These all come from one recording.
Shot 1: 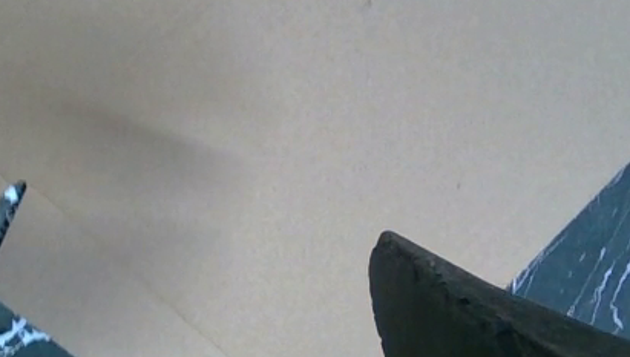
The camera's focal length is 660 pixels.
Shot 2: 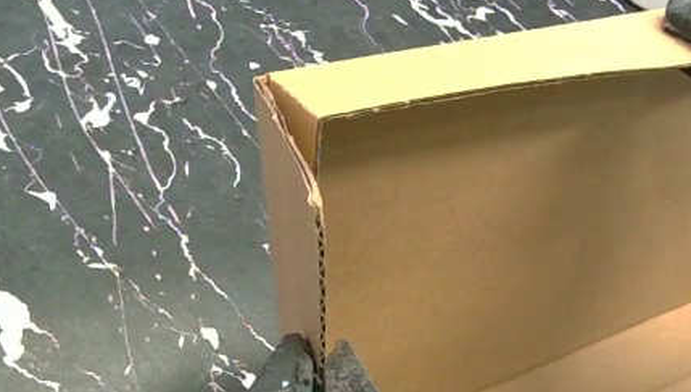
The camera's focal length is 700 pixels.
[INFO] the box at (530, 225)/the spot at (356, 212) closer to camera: The spot at (356, 212)
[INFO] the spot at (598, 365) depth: 29.3 centimetres
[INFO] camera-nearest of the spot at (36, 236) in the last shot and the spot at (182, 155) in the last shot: The spot at (36, 236) in the last shot
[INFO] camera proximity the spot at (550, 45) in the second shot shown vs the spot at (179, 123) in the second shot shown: The spot at (550, 45) in the second shot shown
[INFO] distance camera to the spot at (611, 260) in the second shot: 27.6 centimetres
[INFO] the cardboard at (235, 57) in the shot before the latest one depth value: 17.9 centimetres
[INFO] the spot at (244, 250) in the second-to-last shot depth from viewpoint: 20.6 centimetres
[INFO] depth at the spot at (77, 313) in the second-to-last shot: 18.2 centimetres
